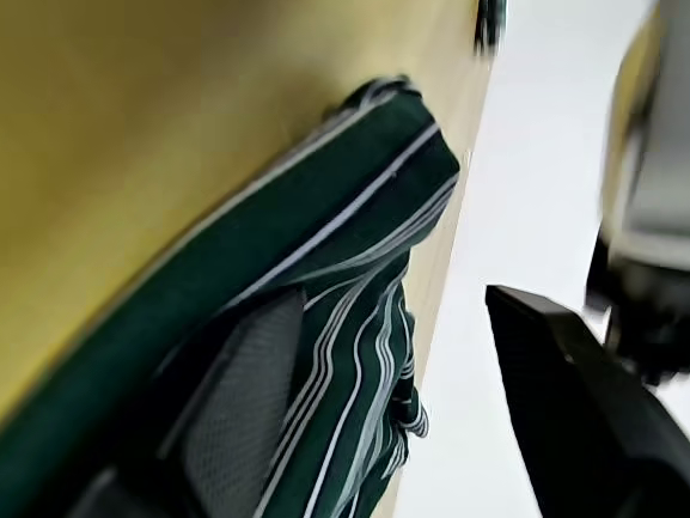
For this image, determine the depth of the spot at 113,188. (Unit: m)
0.060 m.

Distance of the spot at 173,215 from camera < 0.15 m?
Yep.

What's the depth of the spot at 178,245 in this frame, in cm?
7.1 cm.

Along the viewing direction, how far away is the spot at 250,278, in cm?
7.9 cm.

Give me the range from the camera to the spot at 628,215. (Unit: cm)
11.1 cm.

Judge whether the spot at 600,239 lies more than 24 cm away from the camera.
Nope.

